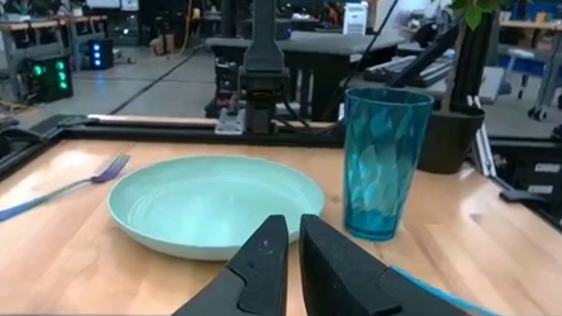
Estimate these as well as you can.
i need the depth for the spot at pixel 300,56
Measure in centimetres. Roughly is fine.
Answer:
About 108 cm.
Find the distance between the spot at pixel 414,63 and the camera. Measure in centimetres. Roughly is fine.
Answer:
About 73 cm.
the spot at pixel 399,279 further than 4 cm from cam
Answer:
Yes.
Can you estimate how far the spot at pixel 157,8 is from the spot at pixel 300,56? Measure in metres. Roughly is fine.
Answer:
About 5.21 m.
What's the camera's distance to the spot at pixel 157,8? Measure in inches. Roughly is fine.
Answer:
About 221 in.
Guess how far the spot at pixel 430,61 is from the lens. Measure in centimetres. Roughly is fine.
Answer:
About 73 cm.
